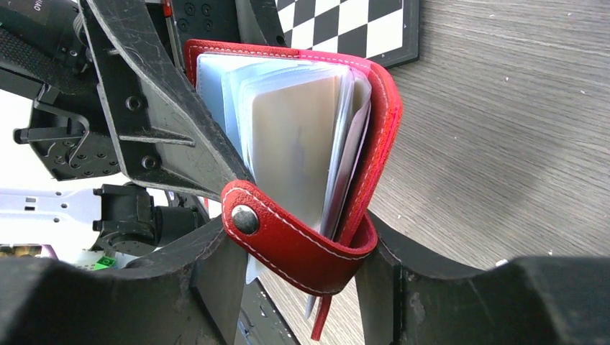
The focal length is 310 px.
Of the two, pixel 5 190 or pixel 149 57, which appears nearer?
pixel 149 57

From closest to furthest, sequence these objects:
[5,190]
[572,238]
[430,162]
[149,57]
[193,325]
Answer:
1. [193,325]
2. [149,57]
3. [572,238]
4. [430,162]
5. [5,190]

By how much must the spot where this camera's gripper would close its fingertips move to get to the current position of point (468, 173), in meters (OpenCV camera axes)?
(0.124, -0.017, 0.082)

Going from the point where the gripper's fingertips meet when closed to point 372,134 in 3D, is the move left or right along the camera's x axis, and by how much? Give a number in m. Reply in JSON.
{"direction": "right", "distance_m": 0.023}

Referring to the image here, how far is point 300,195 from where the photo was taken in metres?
0.111

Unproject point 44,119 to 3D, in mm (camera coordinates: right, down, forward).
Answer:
(-200, -41, 235)

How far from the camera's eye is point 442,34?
26.1 centimetres

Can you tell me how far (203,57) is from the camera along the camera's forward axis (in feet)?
0.452

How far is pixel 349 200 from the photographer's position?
105 mm

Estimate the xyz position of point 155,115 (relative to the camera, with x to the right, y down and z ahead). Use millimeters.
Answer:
(-72, -28, 147)

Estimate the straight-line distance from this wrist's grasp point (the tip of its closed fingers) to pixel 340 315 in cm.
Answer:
18.7

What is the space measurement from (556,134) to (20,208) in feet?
1.615

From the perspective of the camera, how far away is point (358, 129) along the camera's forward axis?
0.097 m

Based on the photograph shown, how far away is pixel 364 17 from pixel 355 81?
0.783ft

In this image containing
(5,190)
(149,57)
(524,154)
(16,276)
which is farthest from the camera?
(5,190)

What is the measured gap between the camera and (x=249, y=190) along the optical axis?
9.7 cm

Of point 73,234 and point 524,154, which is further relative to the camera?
point 73,234

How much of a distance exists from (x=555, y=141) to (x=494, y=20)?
0.341 ft

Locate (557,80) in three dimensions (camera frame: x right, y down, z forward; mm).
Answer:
(165, -61, 202)

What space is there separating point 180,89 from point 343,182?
0.252 feet

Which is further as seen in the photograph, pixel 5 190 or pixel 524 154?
pixel 5 190

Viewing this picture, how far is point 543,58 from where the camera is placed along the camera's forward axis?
209 mm

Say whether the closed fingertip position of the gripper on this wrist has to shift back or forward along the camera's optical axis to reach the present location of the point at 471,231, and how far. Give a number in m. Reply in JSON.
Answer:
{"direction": "forward", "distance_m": 0.075}

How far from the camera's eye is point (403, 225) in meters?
0.261

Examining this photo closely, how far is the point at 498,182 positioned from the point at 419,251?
0.169m

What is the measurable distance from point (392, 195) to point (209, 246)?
21.1 centimetres

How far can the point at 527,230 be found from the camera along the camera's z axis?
0.201 meters
